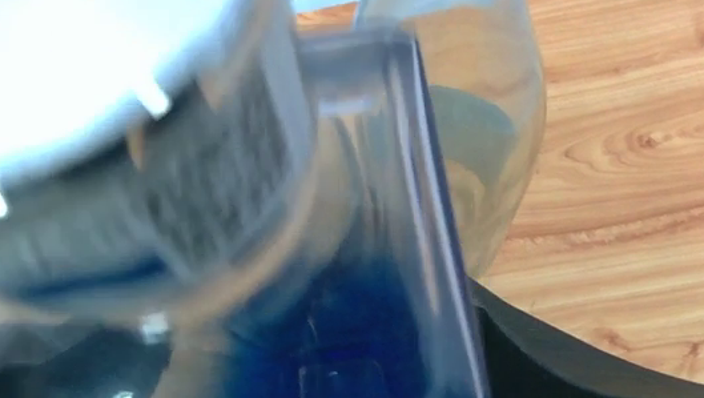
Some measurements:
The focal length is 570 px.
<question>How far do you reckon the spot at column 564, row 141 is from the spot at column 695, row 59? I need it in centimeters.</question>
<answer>10.3</answer>
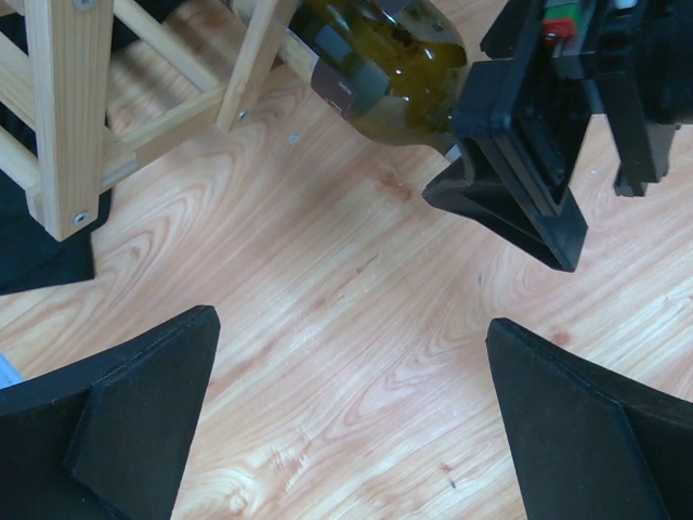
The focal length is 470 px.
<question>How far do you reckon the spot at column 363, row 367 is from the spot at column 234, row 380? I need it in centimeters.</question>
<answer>10.1</answer>
